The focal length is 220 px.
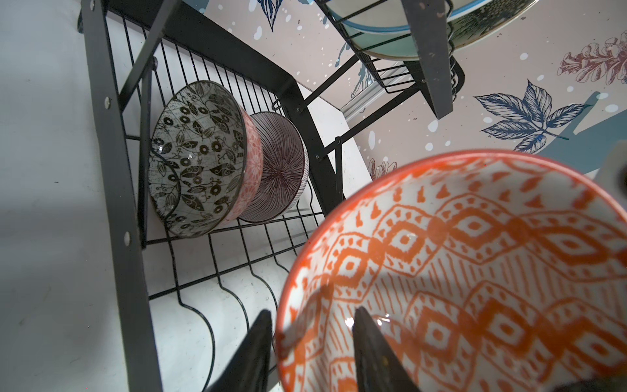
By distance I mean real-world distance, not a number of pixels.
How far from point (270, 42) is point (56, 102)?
451 millimetres

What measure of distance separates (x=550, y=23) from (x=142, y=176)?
0.894m

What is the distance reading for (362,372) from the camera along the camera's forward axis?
0.079m

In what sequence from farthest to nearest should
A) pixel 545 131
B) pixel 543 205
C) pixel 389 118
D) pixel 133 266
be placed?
1. pixel 389 118
2. pixel 545 131
3. pixel 133 266
4. pixel 543 205

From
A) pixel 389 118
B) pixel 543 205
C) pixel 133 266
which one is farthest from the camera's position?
pixel 389 118

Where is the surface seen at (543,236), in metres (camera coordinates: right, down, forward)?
(0.085, 0.016, 0.081)

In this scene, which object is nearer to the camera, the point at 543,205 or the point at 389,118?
the point at 543,205

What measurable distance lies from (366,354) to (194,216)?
0.593ft

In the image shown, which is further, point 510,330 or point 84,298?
point 84,298

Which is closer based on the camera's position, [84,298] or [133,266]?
[133,266]

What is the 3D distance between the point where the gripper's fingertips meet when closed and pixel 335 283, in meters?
0.018

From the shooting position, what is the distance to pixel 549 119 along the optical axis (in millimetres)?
542

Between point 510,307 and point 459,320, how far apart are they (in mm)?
21

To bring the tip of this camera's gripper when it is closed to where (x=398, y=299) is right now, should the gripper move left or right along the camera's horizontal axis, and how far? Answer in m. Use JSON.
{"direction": "right", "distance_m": 0.044}

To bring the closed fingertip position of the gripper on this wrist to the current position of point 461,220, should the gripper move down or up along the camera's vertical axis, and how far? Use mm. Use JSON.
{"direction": "up", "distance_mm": 39}

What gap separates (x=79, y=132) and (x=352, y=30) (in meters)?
0.243

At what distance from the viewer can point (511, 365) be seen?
92mm

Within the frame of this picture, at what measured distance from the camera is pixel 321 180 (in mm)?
384

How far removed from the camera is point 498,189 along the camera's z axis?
77 mm

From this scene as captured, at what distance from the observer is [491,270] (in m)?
0.094

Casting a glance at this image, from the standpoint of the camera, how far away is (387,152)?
2.585 ft

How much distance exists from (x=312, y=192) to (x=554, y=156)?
61.7 centimetres

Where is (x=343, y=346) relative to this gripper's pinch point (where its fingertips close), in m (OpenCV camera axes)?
(0.015, 0.016, 0.007)

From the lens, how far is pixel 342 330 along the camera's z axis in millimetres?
103

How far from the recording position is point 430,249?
0.102m

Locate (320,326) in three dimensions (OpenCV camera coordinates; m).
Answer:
(0.003, 0.054, 0.094)

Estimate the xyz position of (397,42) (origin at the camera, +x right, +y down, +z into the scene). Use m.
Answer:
(0.070, -0.115, 0.182)
